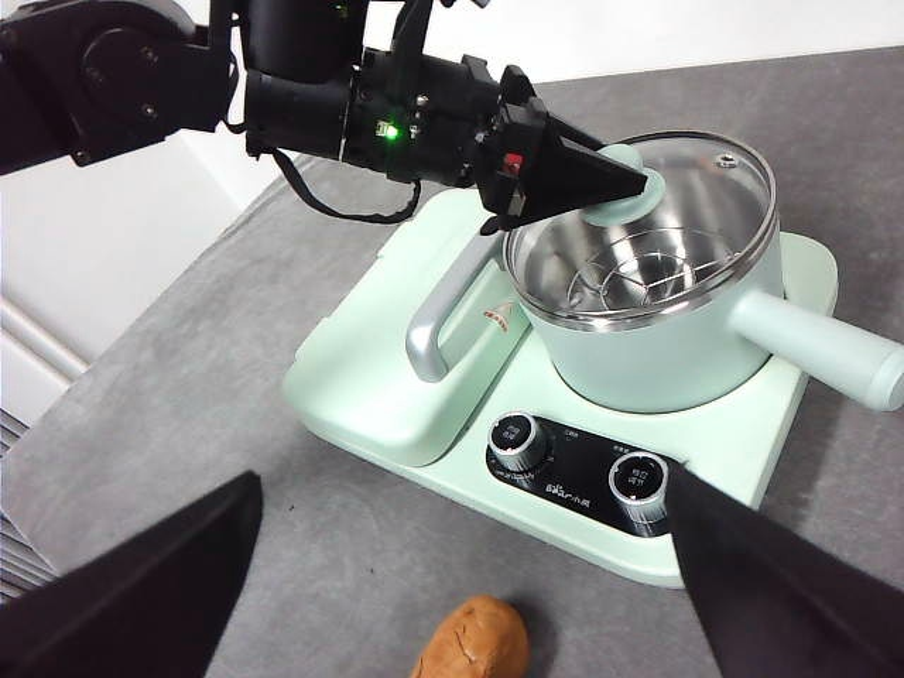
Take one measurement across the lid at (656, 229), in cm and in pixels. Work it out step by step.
Physical size: about 14.7 cm
Endpoints: (545, 318), (755, 151)
Size in pixels = sqrt((755 - 545)^2 + (318 - 151)^2) = 268 px
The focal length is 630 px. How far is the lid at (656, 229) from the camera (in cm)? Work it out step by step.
Distance from the camera = focal length * physical size / size in pixels = 630 * 14.7 / 268 = 34.6 cm
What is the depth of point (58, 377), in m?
1.414
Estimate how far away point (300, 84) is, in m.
0.289
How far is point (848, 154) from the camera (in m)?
0.536
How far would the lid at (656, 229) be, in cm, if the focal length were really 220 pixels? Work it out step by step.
Distance from the camera = focal length * physical size / size in pixels = 220 * 14.7 / 268 = 12.1 cm
